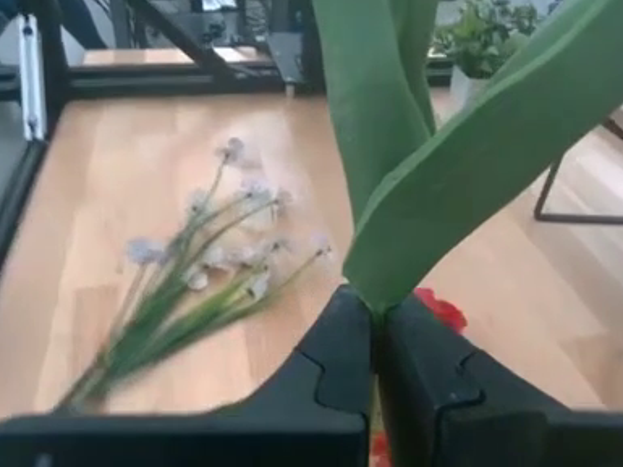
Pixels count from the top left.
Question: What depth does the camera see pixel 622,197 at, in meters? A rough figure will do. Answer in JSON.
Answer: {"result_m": 0.57}

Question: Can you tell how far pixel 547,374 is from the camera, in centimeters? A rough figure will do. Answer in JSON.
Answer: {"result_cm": 38}

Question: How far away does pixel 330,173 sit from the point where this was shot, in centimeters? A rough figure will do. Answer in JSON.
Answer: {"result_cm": 58}

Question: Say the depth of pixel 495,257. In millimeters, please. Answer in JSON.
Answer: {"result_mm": 479}

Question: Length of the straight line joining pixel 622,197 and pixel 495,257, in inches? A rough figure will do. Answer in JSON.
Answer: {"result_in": 8}

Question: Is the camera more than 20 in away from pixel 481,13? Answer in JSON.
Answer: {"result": true}

